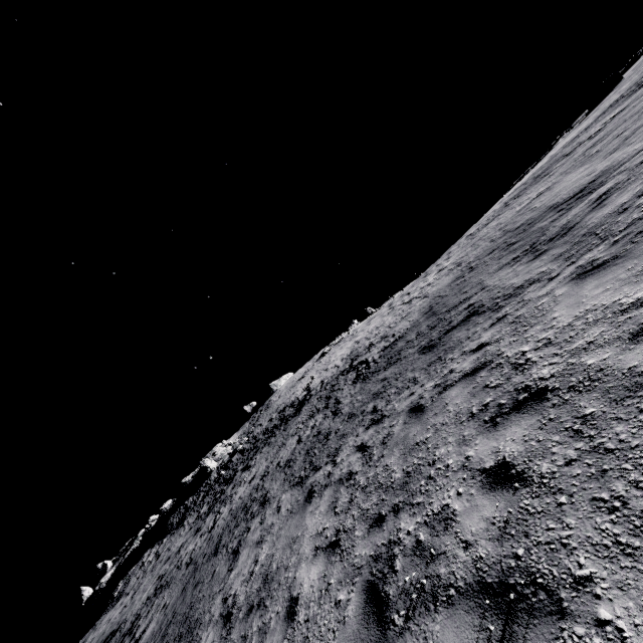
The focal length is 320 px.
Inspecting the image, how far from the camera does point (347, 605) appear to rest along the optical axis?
153 inches

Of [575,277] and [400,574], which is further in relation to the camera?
[575,277]

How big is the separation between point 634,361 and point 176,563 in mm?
23354

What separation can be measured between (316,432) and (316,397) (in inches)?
310

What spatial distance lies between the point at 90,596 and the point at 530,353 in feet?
226

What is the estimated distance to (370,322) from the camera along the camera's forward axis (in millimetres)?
37438

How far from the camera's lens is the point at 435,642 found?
8.17 ft

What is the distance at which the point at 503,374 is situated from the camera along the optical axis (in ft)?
15.9

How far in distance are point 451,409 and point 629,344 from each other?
111 inches

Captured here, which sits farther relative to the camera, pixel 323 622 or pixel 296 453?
pixel 296 453

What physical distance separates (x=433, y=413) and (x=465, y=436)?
1.66 meters

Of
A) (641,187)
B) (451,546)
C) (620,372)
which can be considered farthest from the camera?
(641,187)

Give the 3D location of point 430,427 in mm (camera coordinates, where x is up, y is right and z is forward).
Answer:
(-1882, 1935, 5707)

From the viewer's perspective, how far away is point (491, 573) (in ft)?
8.28

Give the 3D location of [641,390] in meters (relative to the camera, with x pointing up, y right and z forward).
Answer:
(-0.55, 2.58, 2.59)

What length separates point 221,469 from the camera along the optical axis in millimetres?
37906

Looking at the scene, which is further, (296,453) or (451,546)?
(296,453)

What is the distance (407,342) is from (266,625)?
10.6 meters

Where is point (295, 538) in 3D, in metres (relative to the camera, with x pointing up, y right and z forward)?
(-4.94, -0.58, 7.33)

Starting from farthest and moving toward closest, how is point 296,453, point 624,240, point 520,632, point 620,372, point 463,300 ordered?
1. point 296,453
2. point 463,300
3. point 624,240
4. point 620,372
5. point 520,632

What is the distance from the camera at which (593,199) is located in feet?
28.2

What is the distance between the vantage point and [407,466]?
533 centimetres

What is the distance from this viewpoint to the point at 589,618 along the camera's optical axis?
178cm
